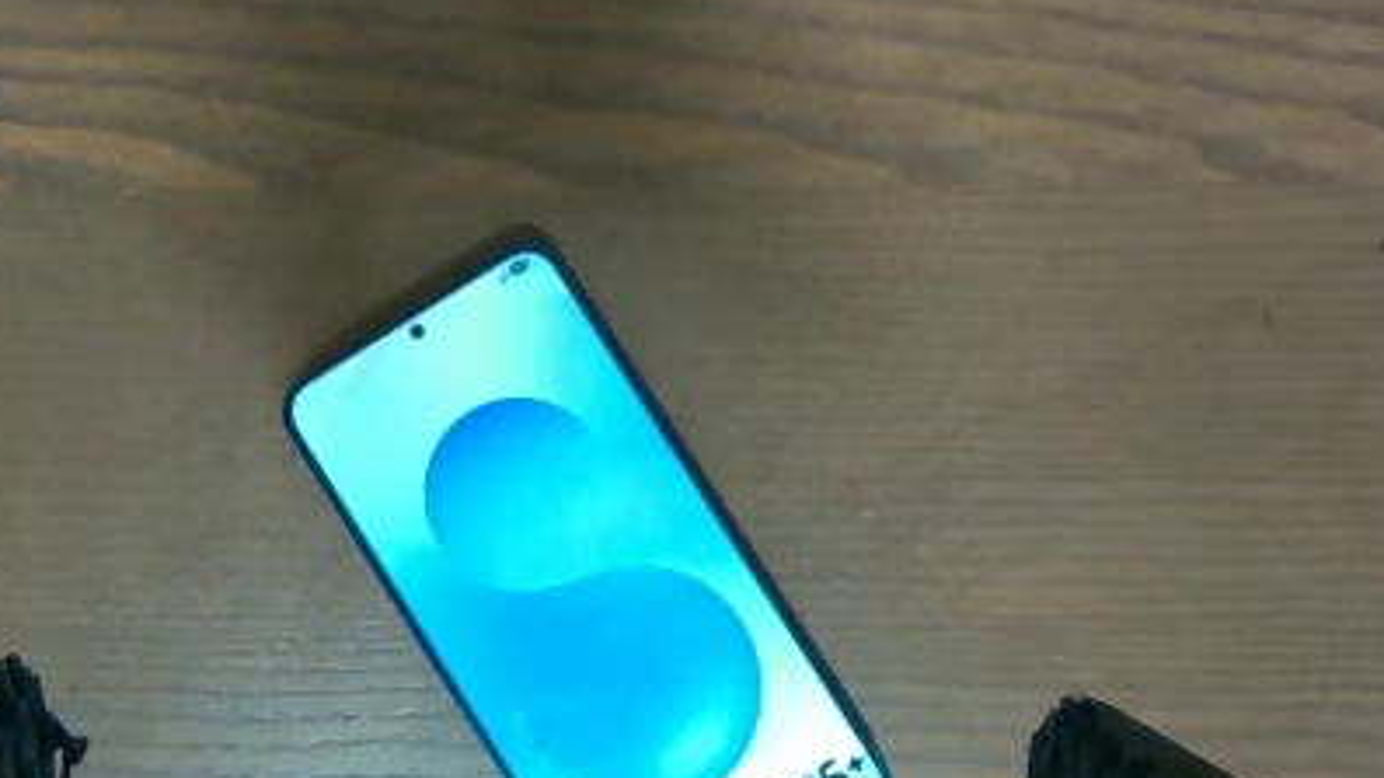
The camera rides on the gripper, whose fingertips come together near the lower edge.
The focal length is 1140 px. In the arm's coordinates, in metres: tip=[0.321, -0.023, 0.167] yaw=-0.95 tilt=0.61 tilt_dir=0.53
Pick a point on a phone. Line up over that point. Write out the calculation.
Phone: pixel (615, 643)
Going straight down, the gripper lands at: (488, 618)
Error right in the picture ≈ 0.029 m
Error up in the picture ≈ -0.005 m
Picture right, in the arm's axes = (cos(yaw), sin(yaw)) = (cos(-0.95), sin(-0.95)) = (0.582, -0.813)
Picture up, in the arm's axes = (-sin(yaw), cos(yaw)) = (0.813, 0.582)
Move = error right × picture right + error up × picture up = 0.029 × (0.582, -0.813) + (-0.005) × (0.813, 0.582) = (0.013, -0.026) m
Target = tip + move = (0.321, -0.023) + (0.013, -0.026) = (0.334, -0.049) m
Length of the move = √(0.013² + (-0.026)²) = 0.029 m
Lined up already (within 0.02 m)? 0.029 ≥ 0.02, so no
